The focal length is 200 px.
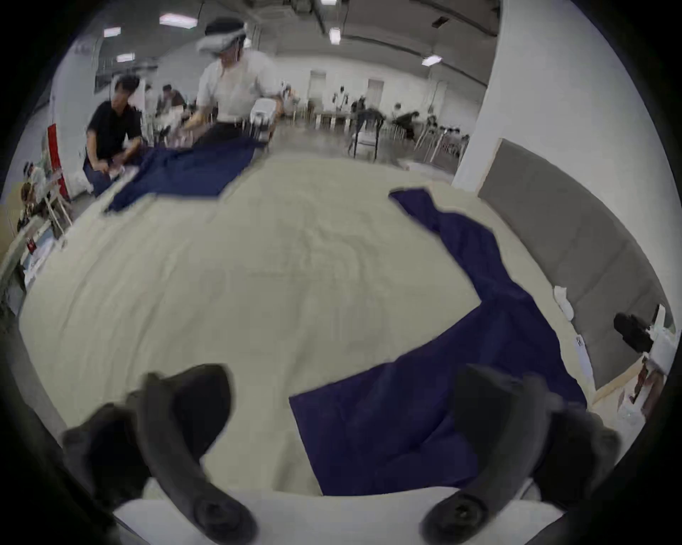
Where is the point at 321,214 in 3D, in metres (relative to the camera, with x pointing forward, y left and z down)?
(0.453, 0.046, -0.136)

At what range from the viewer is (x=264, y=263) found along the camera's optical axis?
323 mm

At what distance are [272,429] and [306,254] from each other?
0.274 meters

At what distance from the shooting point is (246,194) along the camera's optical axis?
47.7 cm

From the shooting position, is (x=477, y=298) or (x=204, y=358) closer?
(x=204, y=358)

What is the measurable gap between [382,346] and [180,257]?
14.80 inches

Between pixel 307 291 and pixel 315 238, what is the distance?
13.1 cm

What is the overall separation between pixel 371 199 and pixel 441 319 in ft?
1.291

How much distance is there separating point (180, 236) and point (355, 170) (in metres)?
0.651

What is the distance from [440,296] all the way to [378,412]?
0.773ft

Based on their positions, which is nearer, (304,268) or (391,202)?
(304,268)

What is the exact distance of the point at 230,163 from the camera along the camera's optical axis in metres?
0.619

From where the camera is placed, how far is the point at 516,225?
670 mm

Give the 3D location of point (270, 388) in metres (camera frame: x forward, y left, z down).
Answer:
(0.197, 0.081, 0.132)

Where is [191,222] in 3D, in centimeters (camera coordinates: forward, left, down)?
(36.7, 34.0, -11.5)

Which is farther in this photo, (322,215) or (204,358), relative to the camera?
(322,215)

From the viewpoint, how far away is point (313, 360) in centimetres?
23.1

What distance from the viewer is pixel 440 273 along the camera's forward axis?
38.6 cm

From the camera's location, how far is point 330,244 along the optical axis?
1.259ft

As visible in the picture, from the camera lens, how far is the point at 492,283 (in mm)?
356

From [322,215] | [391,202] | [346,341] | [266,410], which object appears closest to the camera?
[266,410]

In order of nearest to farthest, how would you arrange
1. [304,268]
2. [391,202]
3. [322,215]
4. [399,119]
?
1. [304,268]
2. [322,215]
3. [391,202]
4. [399,119]

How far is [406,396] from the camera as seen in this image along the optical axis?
0.669ft
